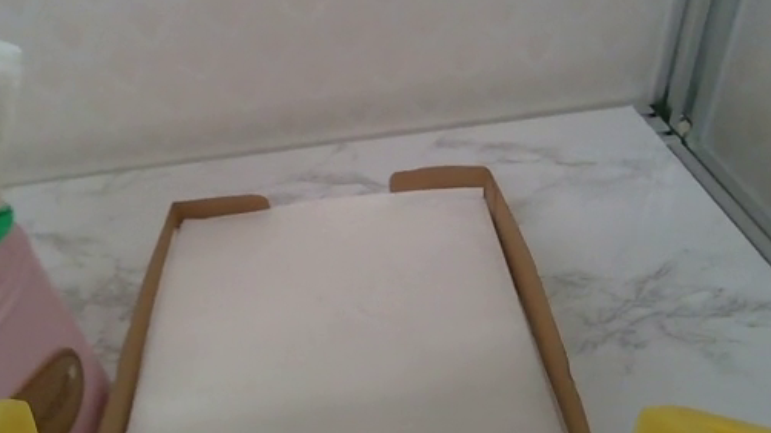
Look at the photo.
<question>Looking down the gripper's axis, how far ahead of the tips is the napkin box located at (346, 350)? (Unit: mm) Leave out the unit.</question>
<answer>170</answer>
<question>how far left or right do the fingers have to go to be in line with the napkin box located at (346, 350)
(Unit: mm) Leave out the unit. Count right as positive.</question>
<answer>+6</answer>
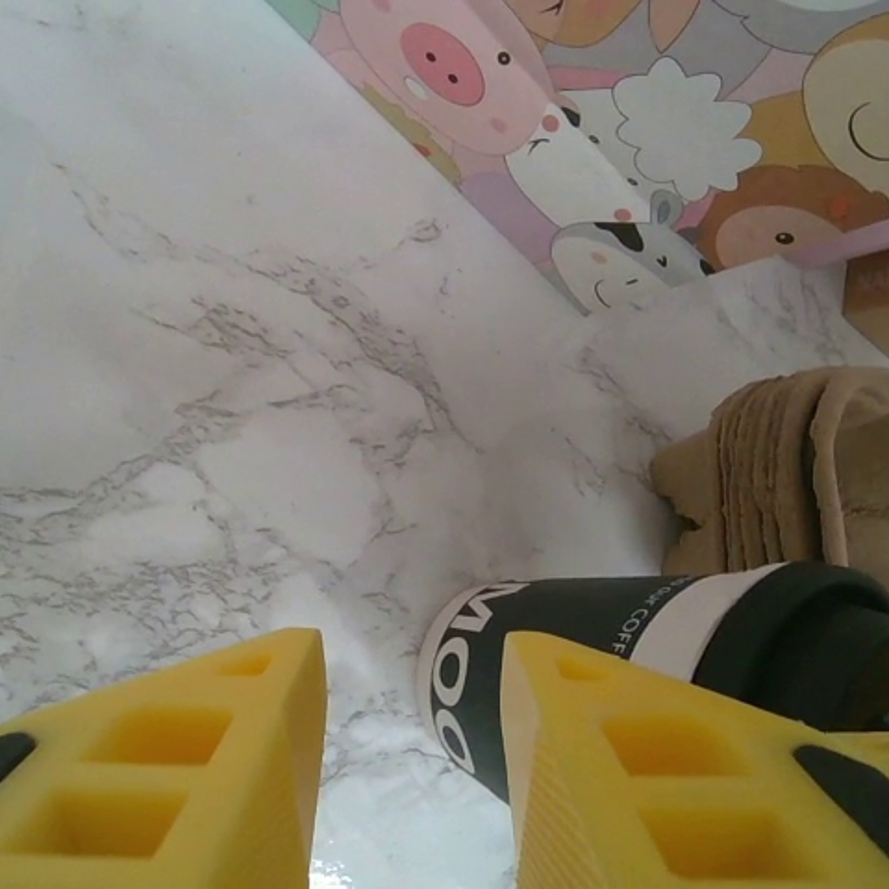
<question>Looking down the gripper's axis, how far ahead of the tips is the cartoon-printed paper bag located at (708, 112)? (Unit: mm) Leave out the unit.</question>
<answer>139</answer>
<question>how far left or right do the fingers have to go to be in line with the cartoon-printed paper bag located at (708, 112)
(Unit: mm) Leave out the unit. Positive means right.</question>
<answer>+75</answer>
